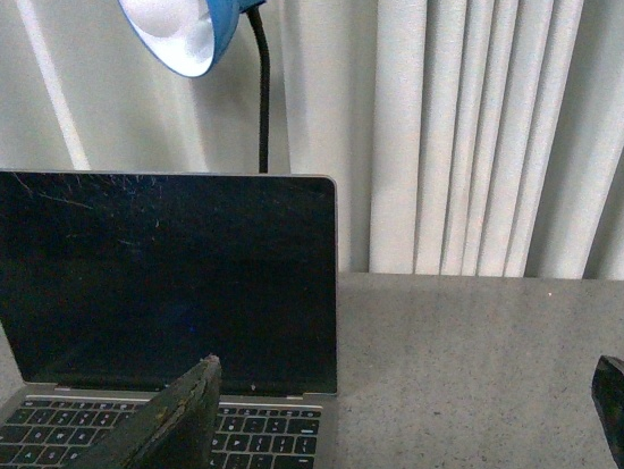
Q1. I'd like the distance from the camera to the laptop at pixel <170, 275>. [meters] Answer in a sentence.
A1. The image puts the laptop at pixel <170, 275> at a depth of 0.375 m.

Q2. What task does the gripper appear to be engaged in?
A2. The gripper appears to be reaching towards an open laptop, possibly to close it or press its keys.

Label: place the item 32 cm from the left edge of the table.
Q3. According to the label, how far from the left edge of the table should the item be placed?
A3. The item should be placed 32 cm from the left edge of the table.

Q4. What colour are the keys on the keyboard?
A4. Black

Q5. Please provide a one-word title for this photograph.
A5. Workspace

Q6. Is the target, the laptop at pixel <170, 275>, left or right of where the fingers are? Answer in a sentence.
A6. The lateral correction needed for the laptop at pixel <170, 275> is to the left.

